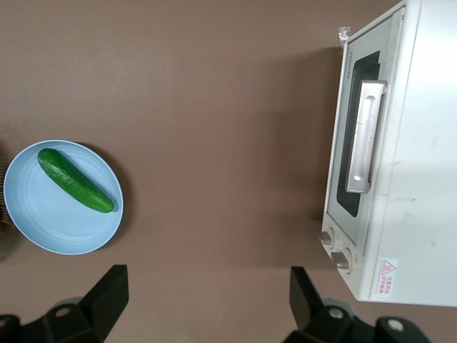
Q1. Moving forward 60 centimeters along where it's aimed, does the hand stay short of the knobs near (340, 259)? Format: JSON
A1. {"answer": false}

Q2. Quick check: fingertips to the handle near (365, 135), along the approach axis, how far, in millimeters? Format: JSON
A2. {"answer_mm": 176}

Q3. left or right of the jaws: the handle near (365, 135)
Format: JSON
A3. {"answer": "right"}

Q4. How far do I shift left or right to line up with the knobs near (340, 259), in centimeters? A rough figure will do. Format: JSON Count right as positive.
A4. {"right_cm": 16}

